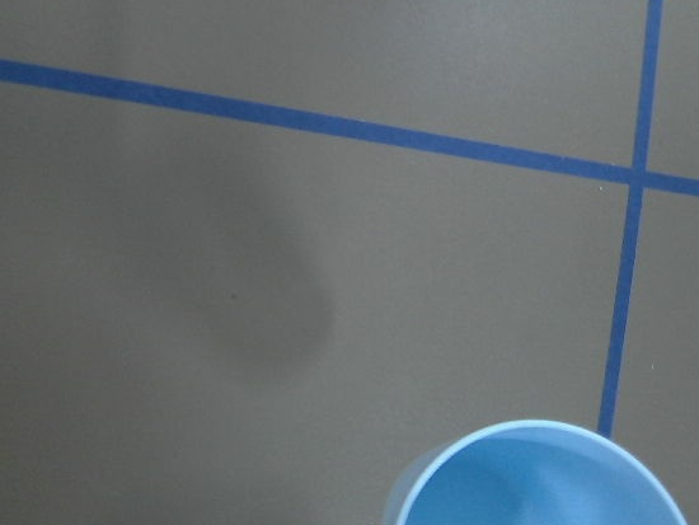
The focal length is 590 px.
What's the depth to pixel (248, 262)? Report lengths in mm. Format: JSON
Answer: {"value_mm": 300}
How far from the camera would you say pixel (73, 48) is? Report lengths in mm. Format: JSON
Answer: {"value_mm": 275}
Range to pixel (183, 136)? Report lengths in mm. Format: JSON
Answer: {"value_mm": 289}
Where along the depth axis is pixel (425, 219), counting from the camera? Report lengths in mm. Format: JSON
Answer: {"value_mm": 320}
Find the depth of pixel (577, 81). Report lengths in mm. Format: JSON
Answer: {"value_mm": 336}
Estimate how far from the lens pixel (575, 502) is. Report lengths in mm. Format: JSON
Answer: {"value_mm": 210}
